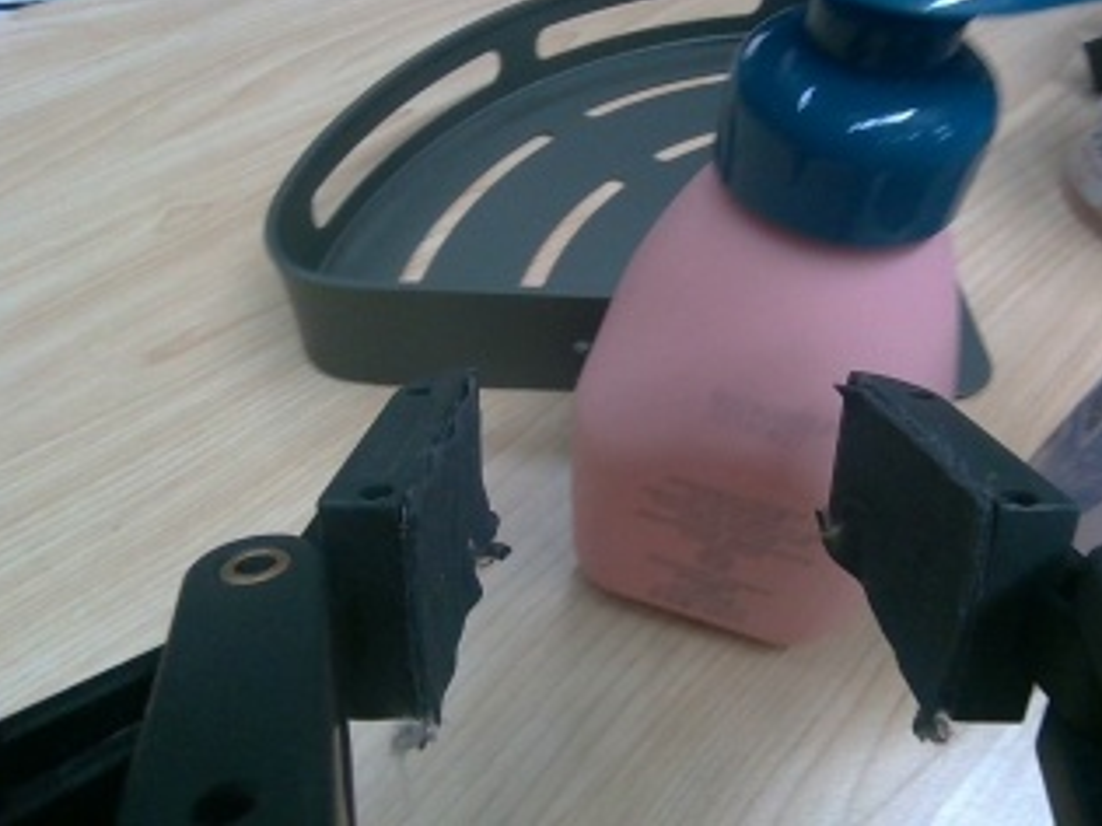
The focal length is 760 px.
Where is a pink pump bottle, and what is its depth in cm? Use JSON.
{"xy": [788, 278], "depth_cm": 11.7}
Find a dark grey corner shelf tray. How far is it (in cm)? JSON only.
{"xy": [547, 145], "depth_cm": 30.6}
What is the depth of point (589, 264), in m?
0.266
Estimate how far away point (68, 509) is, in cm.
20.2
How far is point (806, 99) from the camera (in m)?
0.099
